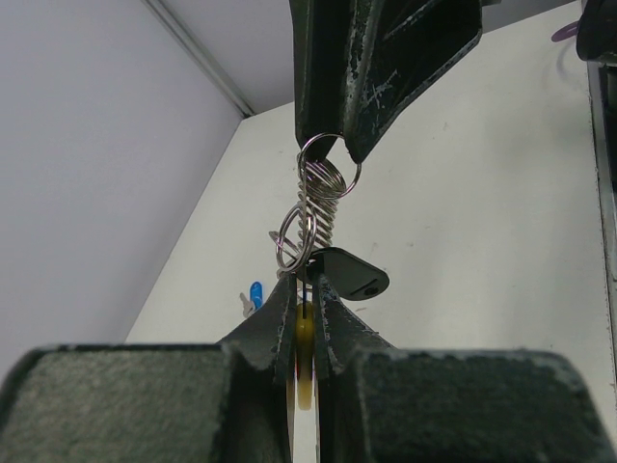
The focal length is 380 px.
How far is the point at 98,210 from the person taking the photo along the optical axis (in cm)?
68.5

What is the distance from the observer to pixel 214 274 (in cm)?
64.5

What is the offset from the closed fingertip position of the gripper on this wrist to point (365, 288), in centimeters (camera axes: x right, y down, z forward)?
(2.5, 0.5, 1.5)

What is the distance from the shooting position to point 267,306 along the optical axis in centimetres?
10.7

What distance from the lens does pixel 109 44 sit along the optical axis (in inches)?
28.29

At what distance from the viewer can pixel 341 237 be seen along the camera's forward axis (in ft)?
1.73

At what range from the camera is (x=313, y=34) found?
0.12 metres

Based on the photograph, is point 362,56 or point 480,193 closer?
point 362,56

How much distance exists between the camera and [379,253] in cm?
47.5

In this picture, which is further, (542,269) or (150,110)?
(150,110)

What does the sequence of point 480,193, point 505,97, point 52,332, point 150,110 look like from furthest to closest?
point 150,110 → point 52,332 → point 505,97 → point 480,193

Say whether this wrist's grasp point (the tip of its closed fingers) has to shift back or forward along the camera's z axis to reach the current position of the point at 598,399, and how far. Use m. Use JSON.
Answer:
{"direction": "forward", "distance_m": 0.133}

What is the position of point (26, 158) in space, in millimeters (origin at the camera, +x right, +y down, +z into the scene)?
(-455, -123, 601)

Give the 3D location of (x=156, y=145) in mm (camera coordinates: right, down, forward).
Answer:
(-318, -188, 785)

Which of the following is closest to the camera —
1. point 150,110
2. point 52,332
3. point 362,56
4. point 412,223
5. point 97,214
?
point 362,56

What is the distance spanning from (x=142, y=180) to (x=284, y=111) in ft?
1.11

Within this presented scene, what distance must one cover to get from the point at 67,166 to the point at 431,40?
2.262 feet

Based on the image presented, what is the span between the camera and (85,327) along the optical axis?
0.65m

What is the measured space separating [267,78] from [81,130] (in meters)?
0.42

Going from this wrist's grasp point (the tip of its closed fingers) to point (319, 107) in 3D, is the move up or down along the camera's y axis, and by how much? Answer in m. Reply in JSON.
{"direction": "up", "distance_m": 0.060}

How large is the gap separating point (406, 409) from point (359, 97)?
9.7 centimetres

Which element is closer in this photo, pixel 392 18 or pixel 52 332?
pixel 392 18

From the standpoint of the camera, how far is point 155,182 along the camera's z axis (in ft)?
2.55

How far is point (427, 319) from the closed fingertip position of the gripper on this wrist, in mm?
281

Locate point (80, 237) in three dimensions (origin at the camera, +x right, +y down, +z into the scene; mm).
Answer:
(-401, 4, 657)

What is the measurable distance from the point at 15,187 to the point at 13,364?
0.27m

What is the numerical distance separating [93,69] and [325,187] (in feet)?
2.43
